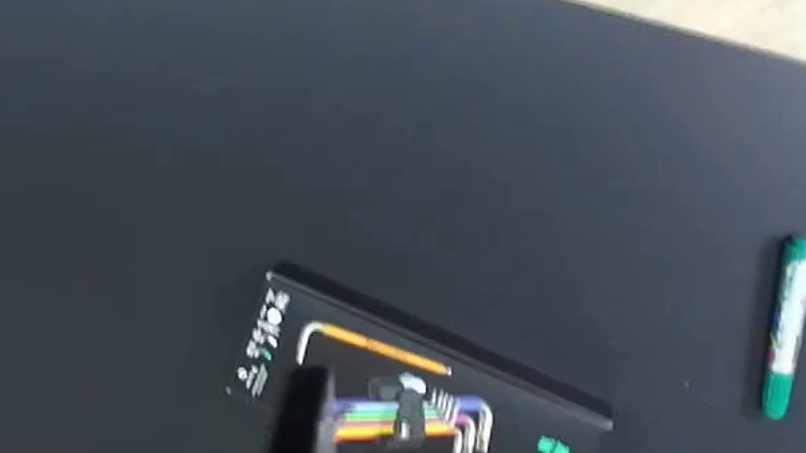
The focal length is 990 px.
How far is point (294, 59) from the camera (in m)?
0.628
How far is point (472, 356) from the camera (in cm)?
64.5
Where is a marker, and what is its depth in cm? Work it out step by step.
Position in the image: (798, 262)
Endpoints: (777, 418), (802, 238)
Apparent size = √((802 − 777)² + (418 − 238)²) = 182 px
Actual size ≈ 11.9 cm
Depth = focal length × actual size ÷ apparent size = 990 × 11.9 ÷ 182 = 64.7 cm
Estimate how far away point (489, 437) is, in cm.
64.9
